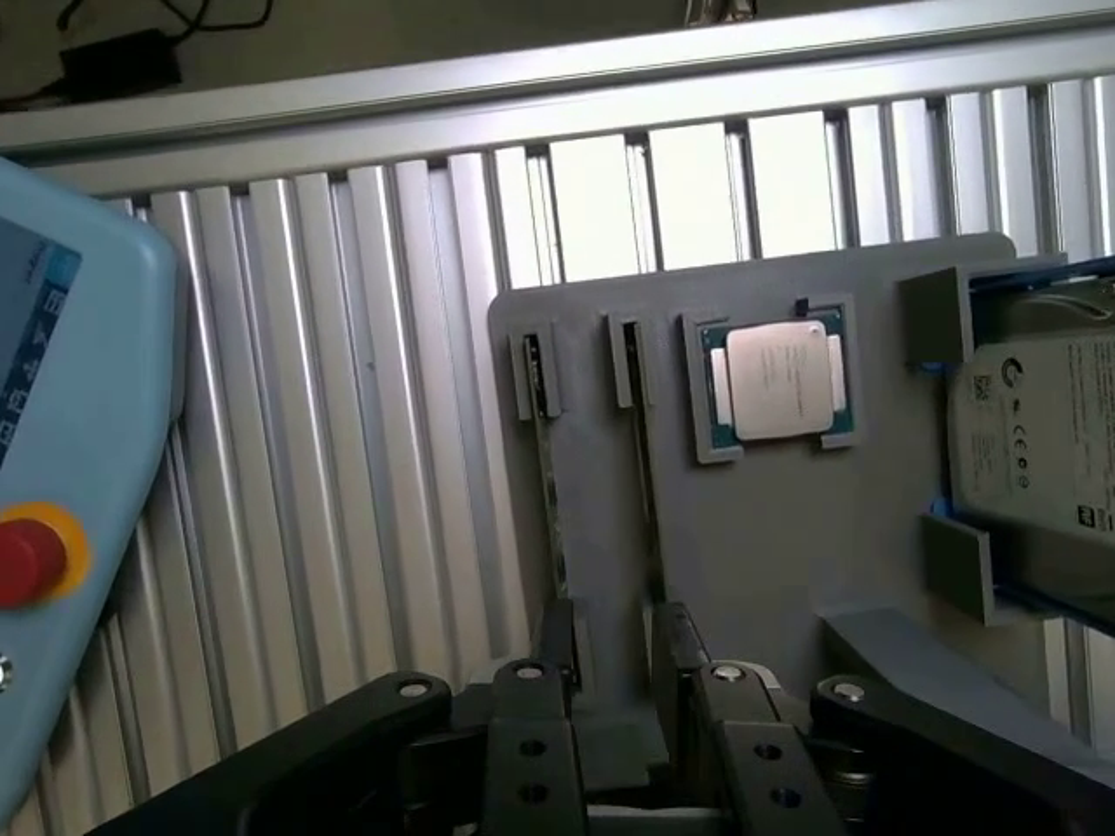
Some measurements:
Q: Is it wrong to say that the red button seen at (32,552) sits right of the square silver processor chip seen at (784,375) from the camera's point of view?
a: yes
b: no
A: a
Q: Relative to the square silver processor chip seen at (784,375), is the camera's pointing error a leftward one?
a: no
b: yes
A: b
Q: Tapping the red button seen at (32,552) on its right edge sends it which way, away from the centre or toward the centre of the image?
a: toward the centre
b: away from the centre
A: b
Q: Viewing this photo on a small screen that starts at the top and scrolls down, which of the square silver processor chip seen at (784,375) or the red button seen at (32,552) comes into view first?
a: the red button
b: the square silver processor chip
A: b
